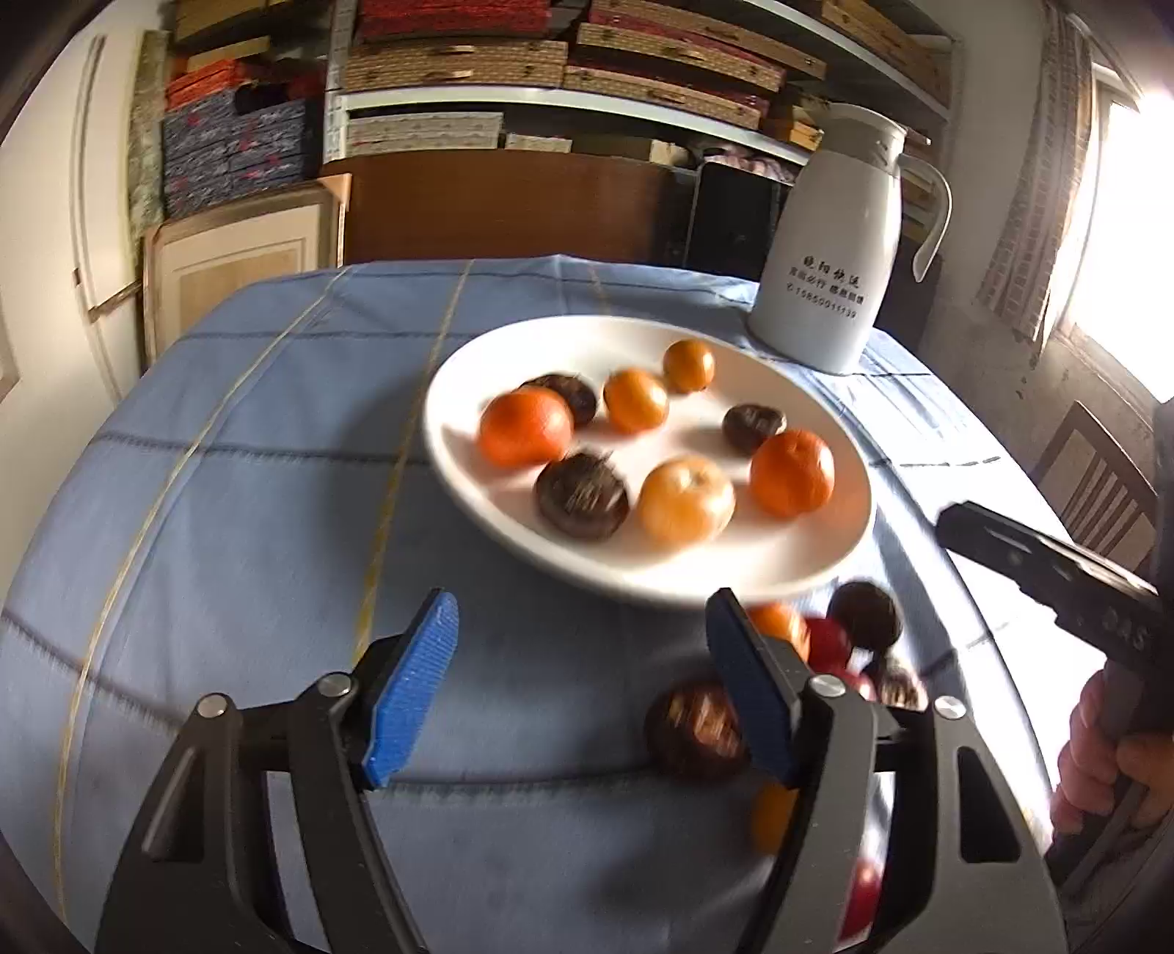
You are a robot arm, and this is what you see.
The big orange at column 523, row 427 has a width of 0.05 meters.
Of the big orange at column 523, row 427 and the small dark fruit, the one farther from the camera is the small dark fruit.
The camera is separated from the pale orange at column 687, row 499 by 0.18 meters.
